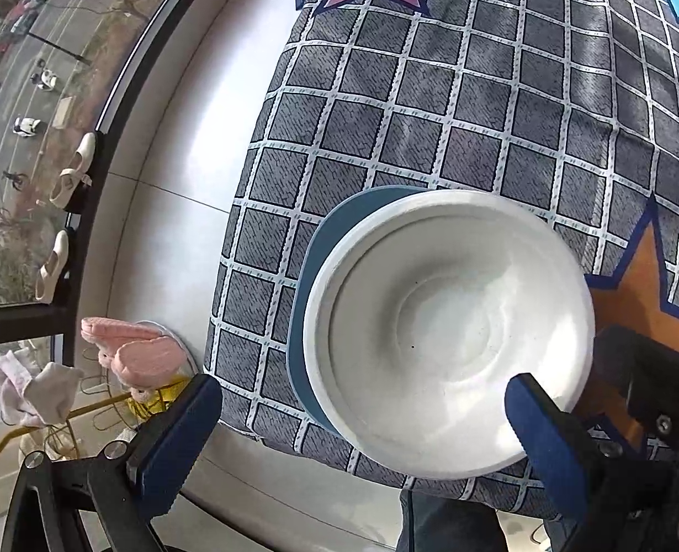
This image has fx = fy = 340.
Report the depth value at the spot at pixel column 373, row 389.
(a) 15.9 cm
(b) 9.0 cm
a

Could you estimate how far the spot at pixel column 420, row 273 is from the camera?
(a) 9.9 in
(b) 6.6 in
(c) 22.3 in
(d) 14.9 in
b

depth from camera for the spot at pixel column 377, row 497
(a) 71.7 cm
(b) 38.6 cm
a

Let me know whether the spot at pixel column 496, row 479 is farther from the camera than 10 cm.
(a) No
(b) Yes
b

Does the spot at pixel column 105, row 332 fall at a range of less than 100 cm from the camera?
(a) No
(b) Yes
b

